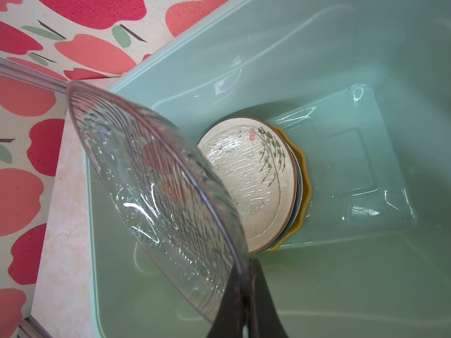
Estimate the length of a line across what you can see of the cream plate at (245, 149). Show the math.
Actual size ≈ 16.0 cm
Edge pixels: (229, 118), (283, 228)
Size in pixels = sqrt((283 - 229)^2 + (228 - 118)^2) = 123 px
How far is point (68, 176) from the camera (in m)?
0.57
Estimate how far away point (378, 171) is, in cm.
26.2
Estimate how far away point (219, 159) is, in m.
0.30
